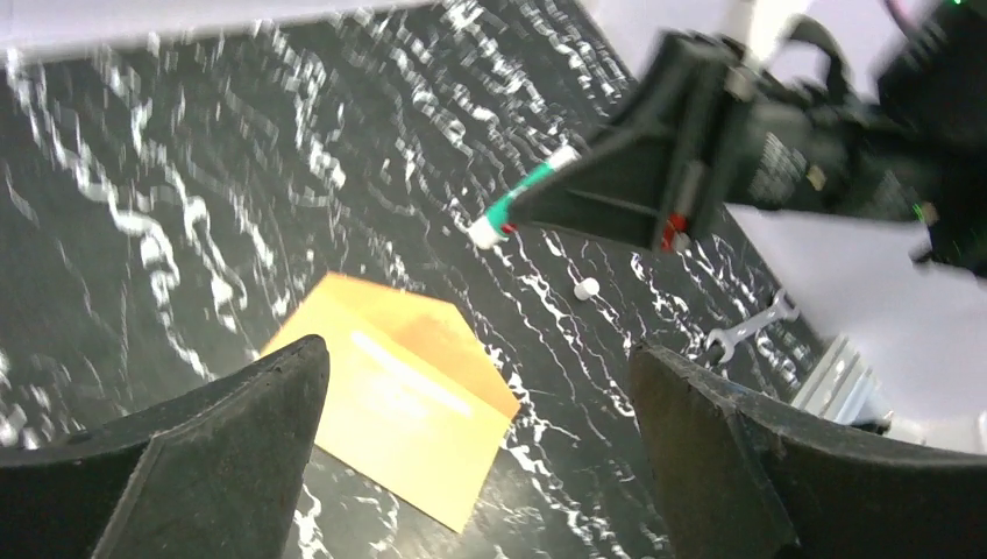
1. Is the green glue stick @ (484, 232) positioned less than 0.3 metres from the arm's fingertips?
Yes.
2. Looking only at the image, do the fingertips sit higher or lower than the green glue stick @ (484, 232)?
Lower.
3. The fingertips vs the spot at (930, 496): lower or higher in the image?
Higher.
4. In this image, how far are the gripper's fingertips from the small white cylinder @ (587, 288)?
Around 429 millimetres.
